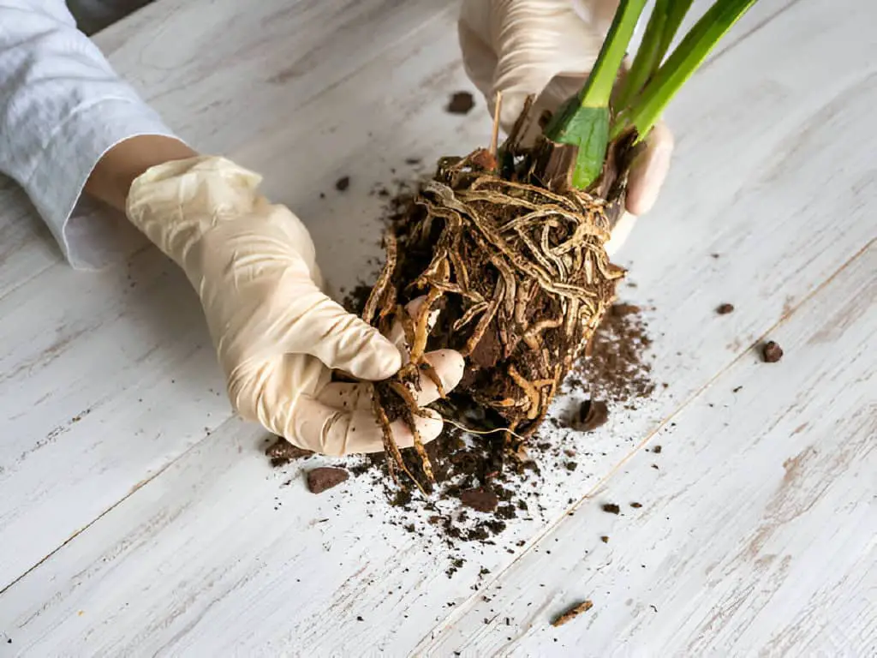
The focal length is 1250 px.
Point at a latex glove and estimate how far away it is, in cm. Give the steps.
Pixel: (275, 308)
Opposite edges: (156, 167), (401, 445)
Apparent size = sqrt((401 - 156)**2 + (445 - 167)**2) = 371 px
Physical size ~ 17.0 cm
Distance from the camera = focal length * physical size / apparent size = 1250 * 17.0 / 371 = 57.3 cm
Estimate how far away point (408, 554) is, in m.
0.597
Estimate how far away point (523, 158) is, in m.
0.604
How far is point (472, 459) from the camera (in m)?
0.612
